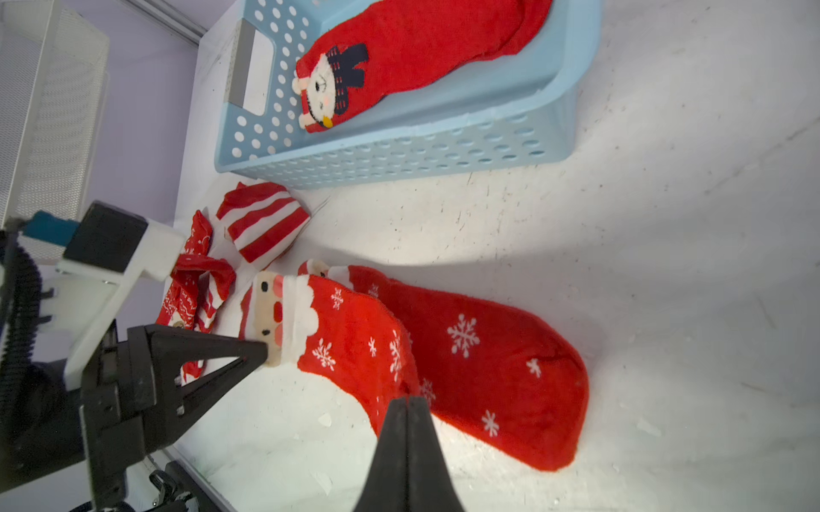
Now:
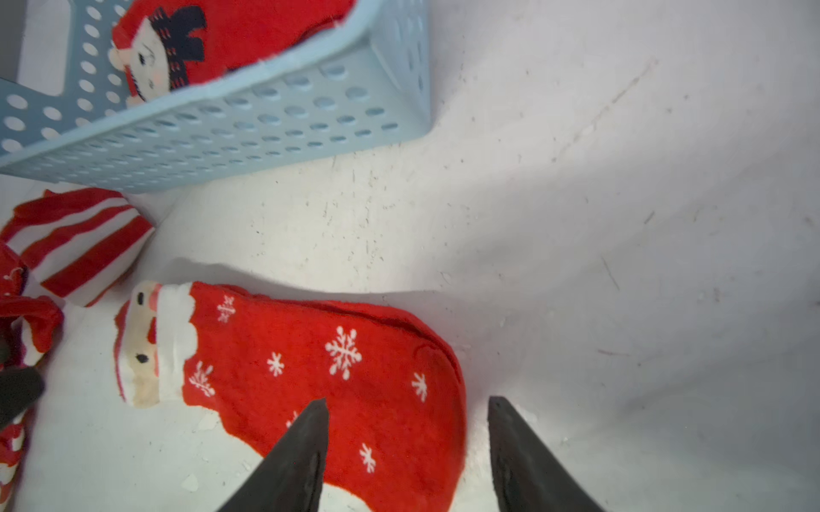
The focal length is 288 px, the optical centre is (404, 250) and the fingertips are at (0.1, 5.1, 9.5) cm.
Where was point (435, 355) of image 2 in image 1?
[557, 352]
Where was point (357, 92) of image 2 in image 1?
[524, 130]
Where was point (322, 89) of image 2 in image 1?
[497, 128]
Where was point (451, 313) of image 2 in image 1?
[577, 322]
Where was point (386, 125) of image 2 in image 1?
[534, 152]
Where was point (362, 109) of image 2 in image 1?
[521, 141]
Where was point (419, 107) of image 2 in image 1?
[568, 137]
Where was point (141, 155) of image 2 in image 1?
[327, 165]
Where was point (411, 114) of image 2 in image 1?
[561, 144]
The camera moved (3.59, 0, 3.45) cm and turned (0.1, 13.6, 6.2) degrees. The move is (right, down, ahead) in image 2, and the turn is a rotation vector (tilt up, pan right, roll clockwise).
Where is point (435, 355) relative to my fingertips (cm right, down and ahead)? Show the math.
Match in image 1: (557, 352)
Lens distortion: small
With the camera's turn undone = (557, 352) rotated by (-0.1, -13.6, -6.2) degrees = (487, 331)
Disparity in x = 487 − 435 = 52 px
Pixels from centre = 487 − 404 = 83 px
Depth = (focal length × move right − pixels from centre × move ahead) ÷ disparity = (288 × 3.59 − 83 × 3.45) ÷ 52 = (1033.92 − 286.35) ÷ 52 = 747.57 ÷ 52 = 14.4 cm
Right of the camera ≈ 1.6 cm
Down from the camera ≈ 4.9 cm
Offset = (right, down, depth) − fingertips = (1.6, 4.9, 14.4) − (0.1, 5.1, 9.5) = (1.5, -0.2, 4.9) cm
Between the fingers? no
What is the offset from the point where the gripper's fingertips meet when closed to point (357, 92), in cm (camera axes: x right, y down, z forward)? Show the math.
Match in image 1: (524, 130)
Lens distortion: small
With the camera's turn undone = (524, 130) rotated by (-0.1, -13.6, -6.2) degrees = (437, 130)
Disparity in x = 437 − 357 = 80 px
Pixels from centre = 437 − 404 = 33 px
Depth = (focal length × move right − pixels from centre × move ahead) ÷ disparity = (288 × 3.59 − 33 × 3.45) ÷ 80 = (1033.92 − 113.85) ÷ 80 = 920.07 ÷ 80 = 11.5 cm
Right of the camera ≈ -1.9 cm
Down from the camera ≈ -5.9 cm
Offset = (right, down, depth) − fingertips = (-1.9, -5.9, 11.5) − (0.1, 5.1, 9.5) = (-2.0, -11.0, 2.0) cm
Between the fingers? no
